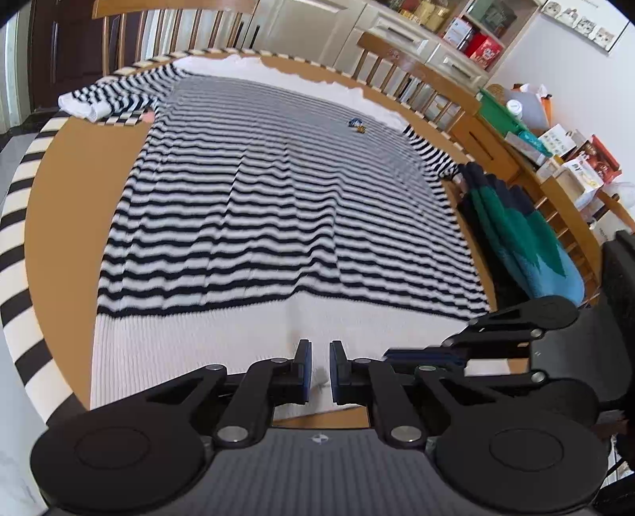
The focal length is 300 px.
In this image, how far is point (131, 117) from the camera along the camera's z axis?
24.8 centimetres

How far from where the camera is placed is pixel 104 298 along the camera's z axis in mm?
155

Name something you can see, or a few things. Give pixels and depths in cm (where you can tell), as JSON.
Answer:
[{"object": "round wooden table", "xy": [71, 178]}, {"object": "black-and-white striped sweater", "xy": [277, 198], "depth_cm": 26.5}]

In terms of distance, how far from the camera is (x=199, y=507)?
0.04 metres

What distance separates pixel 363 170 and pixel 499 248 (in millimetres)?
209

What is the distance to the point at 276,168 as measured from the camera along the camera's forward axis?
11.41 inches

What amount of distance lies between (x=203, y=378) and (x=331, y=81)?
2.118ft

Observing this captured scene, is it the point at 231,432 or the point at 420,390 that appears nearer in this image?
the point at 231,432

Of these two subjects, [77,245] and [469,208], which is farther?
[469,208]

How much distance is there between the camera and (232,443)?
5.6 centimetres

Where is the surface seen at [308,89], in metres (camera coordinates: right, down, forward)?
(-0.023, -0.334, 0.458)

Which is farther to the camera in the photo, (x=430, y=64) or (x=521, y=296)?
(x=430, y=64)

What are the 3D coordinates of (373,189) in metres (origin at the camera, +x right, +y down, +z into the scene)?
(0.063, -0.103, 0.342)

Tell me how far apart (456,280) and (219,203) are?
0.848ft

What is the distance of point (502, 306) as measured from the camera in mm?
324

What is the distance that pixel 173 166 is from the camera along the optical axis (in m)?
0.24

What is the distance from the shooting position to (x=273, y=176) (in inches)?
11.04

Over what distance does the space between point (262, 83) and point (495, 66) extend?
1623 mm
